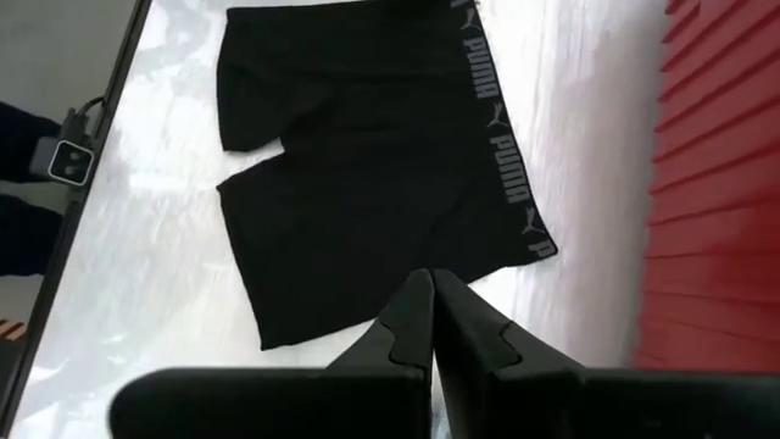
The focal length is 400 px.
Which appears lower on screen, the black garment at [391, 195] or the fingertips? In the photo, the fingertips appear lower than the black garment at [391, 195].
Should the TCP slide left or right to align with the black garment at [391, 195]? I'd say left.
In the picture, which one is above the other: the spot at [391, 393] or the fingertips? The fingertips appear above the spot at [391, 393] in the picture.
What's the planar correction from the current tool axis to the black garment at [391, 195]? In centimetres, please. It's 1.2 centimetres to the left and 7.5 centimetres down.
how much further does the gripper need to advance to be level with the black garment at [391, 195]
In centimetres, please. 33.6 centimetres ahead.
